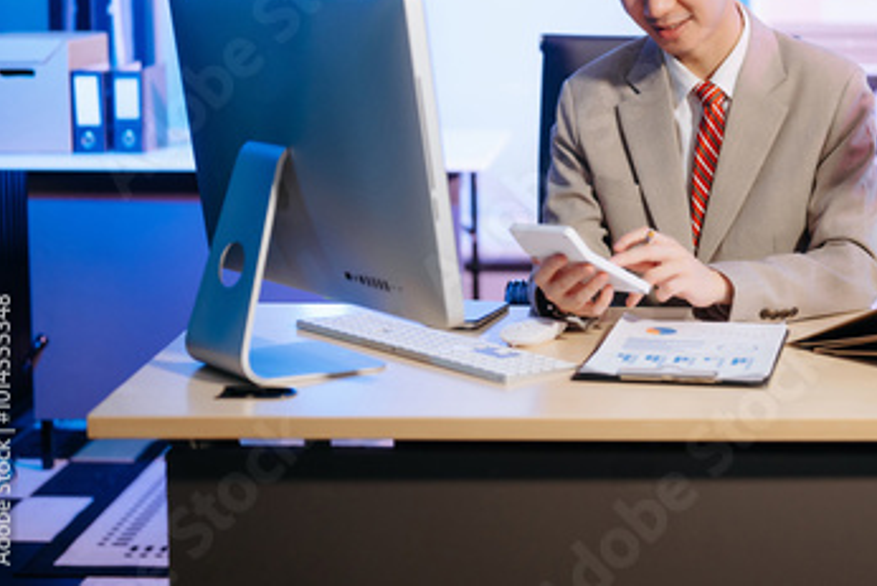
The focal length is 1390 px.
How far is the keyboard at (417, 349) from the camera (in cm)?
182.3
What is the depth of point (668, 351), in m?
1.724
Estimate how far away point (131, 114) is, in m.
3.621
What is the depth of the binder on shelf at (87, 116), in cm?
362.3
